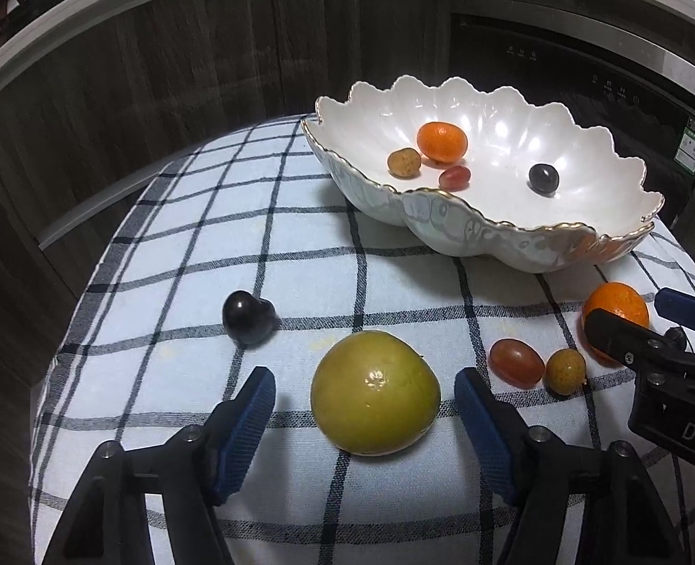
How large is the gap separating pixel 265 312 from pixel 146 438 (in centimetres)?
9.4

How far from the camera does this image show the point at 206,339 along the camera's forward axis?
161 mm

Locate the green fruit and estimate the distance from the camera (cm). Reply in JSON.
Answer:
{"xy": [375, 399], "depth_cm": 9.5}

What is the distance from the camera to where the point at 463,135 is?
0.246 m

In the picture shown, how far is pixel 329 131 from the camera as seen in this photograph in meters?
0.227

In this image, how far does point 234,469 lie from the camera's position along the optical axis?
70mm

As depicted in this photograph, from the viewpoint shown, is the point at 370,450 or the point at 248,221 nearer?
the point at 370,450

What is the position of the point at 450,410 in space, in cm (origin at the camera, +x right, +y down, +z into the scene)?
(4.6, 5.8, 12.8)

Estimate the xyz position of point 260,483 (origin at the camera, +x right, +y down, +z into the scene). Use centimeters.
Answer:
(-3.8, 8.4, 10.9)

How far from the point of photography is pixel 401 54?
572 millimetres

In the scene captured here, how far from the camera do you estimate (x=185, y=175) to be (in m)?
0.298

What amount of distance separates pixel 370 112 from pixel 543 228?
8.84 inches

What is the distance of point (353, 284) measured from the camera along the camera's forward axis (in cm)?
18.4

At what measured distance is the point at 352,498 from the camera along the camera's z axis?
0.342ft

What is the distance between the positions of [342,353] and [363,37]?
67.4cm

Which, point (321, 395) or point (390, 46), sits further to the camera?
point (390, 46)

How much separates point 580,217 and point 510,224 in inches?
5.81

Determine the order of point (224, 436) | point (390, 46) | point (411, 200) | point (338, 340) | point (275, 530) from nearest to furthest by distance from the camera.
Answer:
point (224, 436) → point (275, 530) → point (411, 200) → point (338, 340) → point (390, 46)
